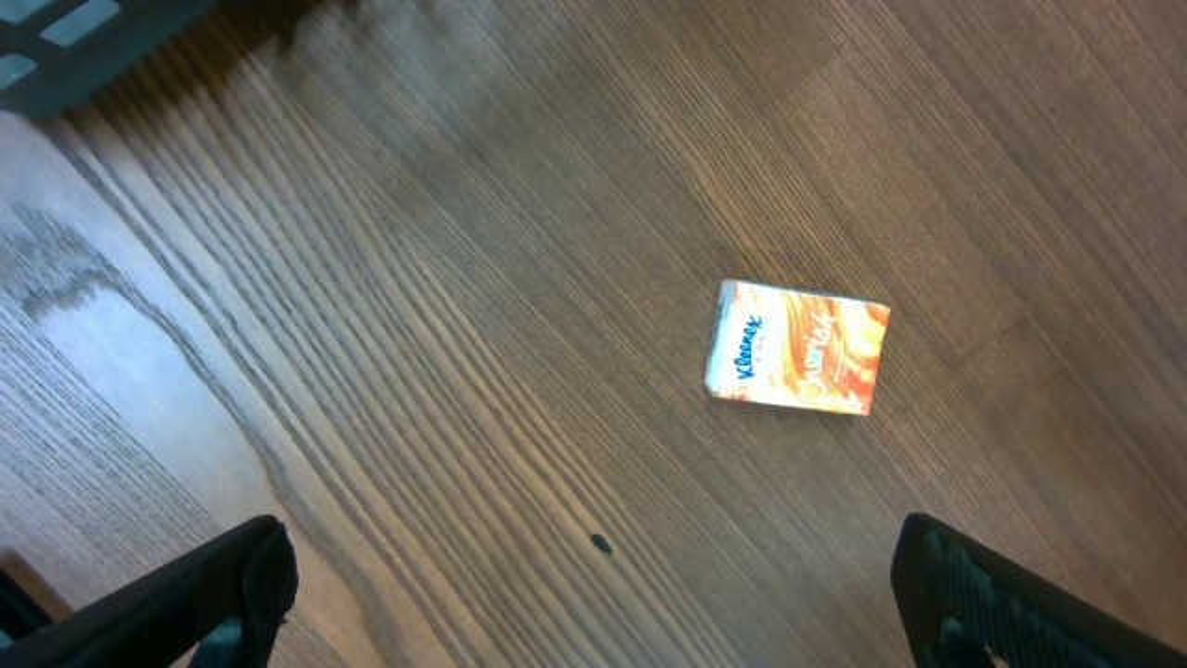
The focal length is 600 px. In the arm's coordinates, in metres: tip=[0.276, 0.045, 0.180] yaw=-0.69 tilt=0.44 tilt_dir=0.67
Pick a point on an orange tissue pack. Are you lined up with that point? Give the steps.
Orange tissue pack: pixel (798, 342)
Spot straight below the gripper: (553, 394)
Error right in the image ≈ 0.106 m
Error up in the image ≈ 0.027 m
Image right, in the arm's axes = (cos(yaw), sin(yaw)) = (cos(-0.69), sin(-0.69)) = (0.771, -0.637)
Image up, in the arm's axes = (-sin(yaw), cos(yaw)) = (0.637, 0.771)
Move = error right × image right + error up × image up = 0.106 × (0.771, -0.637) + 0.027 × (0.637, 0.771) = (0.099, -0.047) m
Target = tip + move = (0.276, 0.045) + (0.099, -0.047) = (0.375, -0.002) m
Length of the move = √(0.099² + (-0.047)²) = 0.110 m
Lined up (within 0.02 m)? 0.110 ≥ 0.02, so no
